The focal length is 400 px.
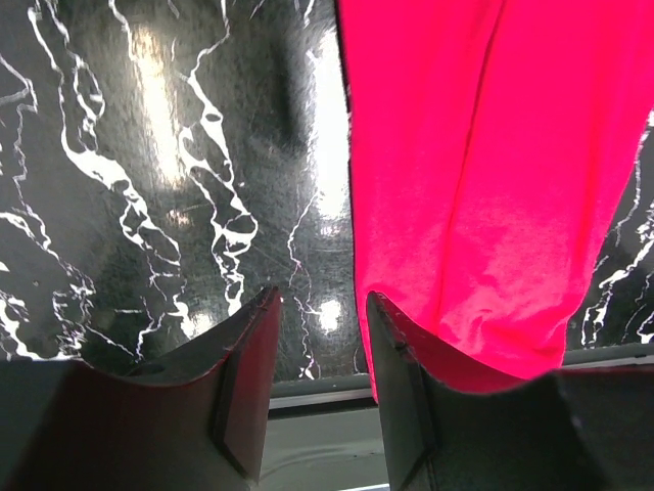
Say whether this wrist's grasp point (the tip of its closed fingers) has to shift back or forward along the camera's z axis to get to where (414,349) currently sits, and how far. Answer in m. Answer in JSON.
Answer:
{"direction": "back", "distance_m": 0.059}

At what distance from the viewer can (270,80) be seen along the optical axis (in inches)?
7.58

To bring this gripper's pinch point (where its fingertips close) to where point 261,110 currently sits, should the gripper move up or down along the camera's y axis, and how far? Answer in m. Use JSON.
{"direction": "up", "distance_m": 0.089}

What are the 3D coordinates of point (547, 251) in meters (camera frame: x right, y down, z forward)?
(0.147, 0.001, 0.265)

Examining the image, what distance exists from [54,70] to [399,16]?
0.157 metres

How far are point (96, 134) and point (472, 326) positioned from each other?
262mm

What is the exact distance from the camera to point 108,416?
1.52 inches

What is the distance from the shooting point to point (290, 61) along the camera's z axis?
0.190 meters

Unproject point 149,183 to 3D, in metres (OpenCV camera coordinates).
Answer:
(-0.095, -0.035, 0.210)

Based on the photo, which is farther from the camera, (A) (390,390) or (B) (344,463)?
(B) (344,463)

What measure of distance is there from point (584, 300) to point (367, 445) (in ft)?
0.728

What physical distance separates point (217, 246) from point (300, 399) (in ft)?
0.518

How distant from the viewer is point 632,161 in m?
0.237

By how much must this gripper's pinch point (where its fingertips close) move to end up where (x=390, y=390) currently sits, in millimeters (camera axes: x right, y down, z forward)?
(17, 14, -54)

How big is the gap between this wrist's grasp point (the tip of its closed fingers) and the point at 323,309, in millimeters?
127

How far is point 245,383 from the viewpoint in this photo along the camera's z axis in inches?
3.38

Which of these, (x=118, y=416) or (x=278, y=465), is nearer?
(x=118, y=416)

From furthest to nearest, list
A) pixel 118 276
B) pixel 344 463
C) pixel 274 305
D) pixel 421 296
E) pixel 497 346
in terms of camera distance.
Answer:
pixel 344 463
pixel 497 346
pixel 421 296
pixel 118 276
pixel 274 305

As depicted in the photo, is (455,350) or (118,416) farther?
(455,350)

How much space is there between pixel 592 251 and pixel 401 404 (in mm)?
248

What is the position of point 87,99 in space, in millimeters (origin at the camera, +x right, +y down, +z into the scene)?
(-113, -70, 185)

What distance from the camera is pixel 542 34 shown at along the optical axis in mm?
190

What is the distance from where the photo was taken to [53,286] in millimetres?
234

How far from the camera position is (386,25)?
180mm

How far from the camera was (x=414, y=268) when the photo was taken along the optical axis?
26.0 centimetres

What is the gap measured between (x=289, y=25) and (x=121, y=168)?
0.362ft

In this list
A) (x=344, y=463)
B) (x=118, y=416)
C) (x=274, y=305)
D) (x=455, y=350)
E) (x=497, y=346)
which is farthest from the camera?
(x=344, y=463)
